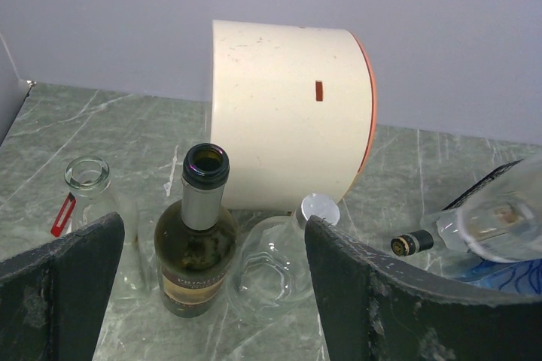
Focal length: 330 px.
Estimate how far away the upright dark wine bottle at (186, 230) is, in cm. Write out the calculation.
Real span ≈ 6.8 cm
Edge pixels: (155, 230), (235, 230)
Apparent span = 235 - 155 = 80 px
Depth = focal length * real span / apparent span = 330 * 6.8 / 80 = 28.1 cm
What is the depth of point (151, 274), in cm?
44.2
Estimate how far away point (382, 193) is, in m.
0.57
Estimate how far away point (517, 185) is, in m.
0.39
